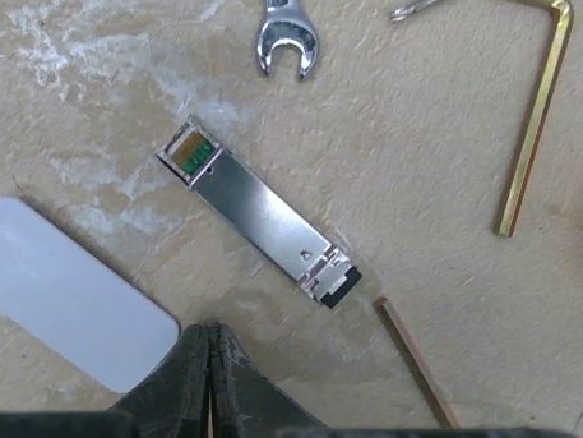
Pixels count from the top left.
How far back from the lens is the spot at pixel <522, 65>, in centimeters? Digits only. 15
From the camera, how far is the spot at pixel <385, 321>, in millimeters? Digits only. 156
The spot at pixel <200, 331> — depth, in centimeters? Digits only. 13
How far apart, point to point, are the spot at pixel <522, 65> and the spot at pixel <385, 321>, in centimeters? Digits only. 7
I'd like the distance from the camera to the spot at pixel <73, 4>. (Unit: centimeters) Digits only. 13
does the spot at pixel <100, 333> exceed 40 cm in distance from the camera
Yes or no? No.
